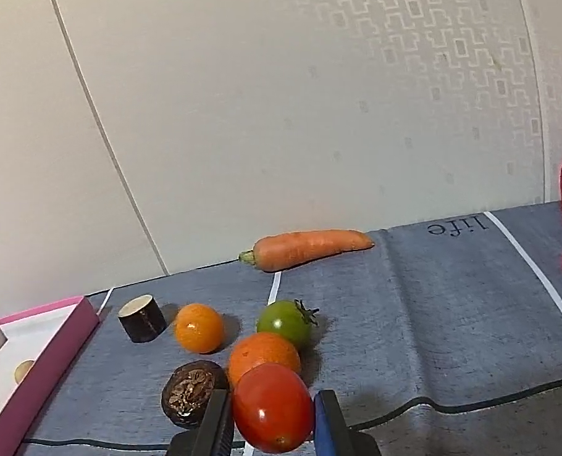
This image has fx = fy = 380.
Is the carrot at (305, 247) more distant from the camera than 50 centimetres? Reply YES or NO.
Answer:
NO.
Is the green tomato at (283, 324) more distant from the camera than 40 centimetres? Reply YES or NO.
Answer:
NO.
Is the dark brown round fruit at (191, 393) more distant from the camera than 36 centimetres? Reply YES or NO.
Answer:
NO.
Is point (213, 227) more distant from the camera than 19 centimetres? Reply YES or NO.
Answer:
YES.
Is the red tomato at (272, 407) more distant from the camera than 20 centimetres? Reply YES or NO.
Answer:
NO.
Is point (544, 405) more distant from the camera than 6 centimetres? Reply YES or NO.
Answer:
YES.
